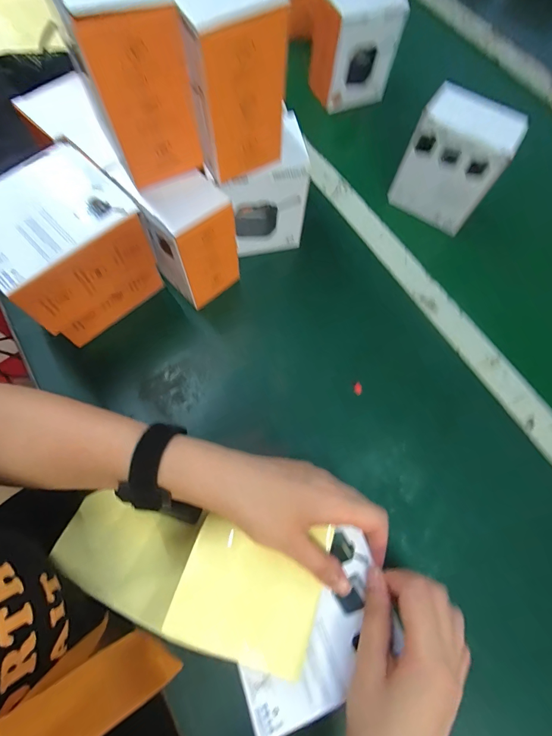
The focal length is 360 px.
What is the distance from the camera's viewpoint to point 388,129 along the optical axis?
57.9cm

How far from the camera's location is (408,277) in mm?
422

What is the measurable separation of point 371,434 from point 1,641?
0.300 meters

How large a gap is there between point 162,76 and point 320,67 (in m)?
0.380

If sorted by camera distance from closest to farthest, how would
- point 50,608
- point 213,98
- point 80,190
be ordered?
point 50,608 → point 213,98 → point 80,190

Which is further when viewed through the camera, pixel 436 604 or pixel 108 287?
pixel 108 287

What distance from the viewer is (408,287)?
41.7 centimetres

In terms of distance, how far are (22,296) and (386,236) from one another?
15.26 inches

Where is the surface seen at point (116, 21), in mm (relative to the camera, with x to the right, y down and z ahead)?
(-93, -203, 207)

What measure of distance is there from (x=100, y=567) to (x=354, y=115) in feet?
2.256

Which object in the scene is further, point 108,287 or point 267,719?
point 108,287

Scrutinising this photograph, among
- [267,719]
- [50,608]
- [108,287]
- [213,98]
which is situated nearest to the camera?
[50,608]

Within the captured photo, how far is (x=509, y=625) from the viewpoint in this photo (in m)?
0.306

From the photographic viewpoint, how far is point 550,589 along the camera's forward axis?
0.316 metres

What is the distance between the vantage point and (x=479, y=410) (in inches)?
14.52

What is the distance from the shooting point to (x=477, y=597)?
315mm

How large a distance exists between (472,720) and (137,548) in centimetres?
29.8

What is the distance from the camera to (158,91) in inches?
9.90

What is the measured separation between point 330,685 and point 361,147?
0.698 metres

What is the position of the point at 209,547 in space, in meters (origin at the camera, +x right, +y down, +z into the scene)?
(-0.047, 0.126, 0.249)

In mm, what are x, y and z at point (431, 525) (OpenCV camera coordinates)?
(143, 145, 327)

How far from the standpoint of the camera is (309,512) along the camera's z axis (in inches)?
9.17

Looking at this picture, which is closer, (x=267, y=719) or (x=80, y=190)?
(x=267, y=719)
